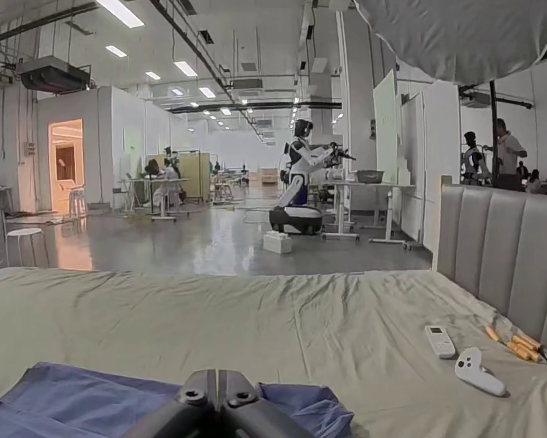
<question>I need to know which is nearer the camera, the surface at (350, 140) or the surface at (77, 226).</question>
<answer>The surface at (77, 226).</answer>
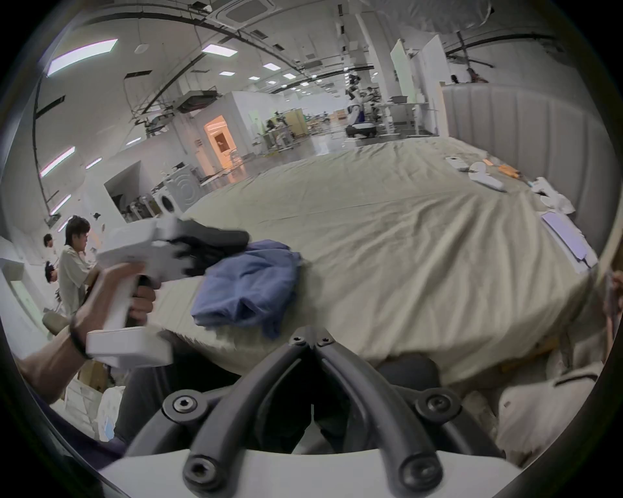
<question>I need to know which is nearer the camera, the surface at (255, 165) or the surface at (230, 138).</question>
<answer>The surface at (255, 165).</answer>
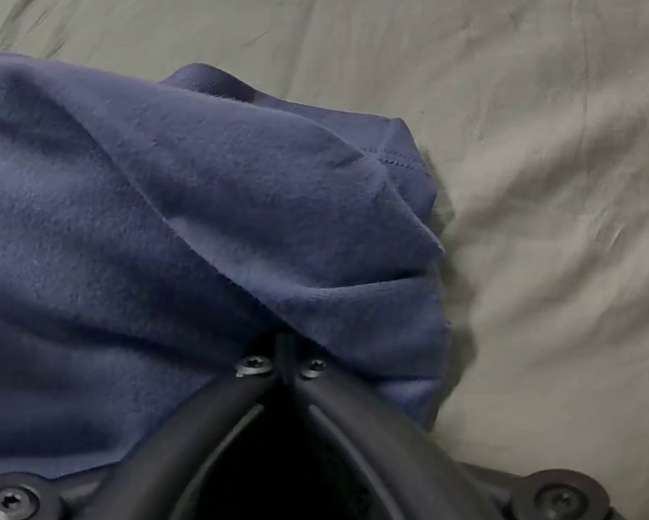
<question>I need to know which is nearer the camera, the surface at (426, 155) or the surface at (363, 249).</question>
<answer>The surface at (363, 249).</answer>
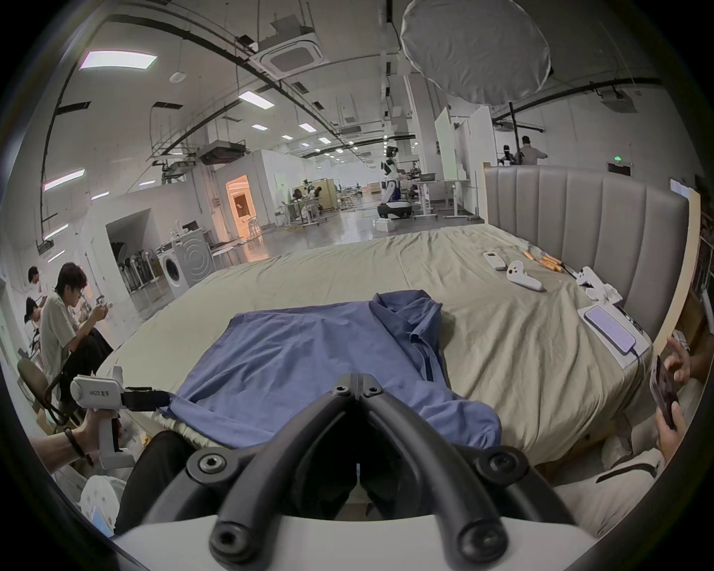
<question>I need to know which is nearer the camera, the surface at (215, 241) or the surface at (339, 247).</question>
<answer>The surface at (339, 247).</answer>
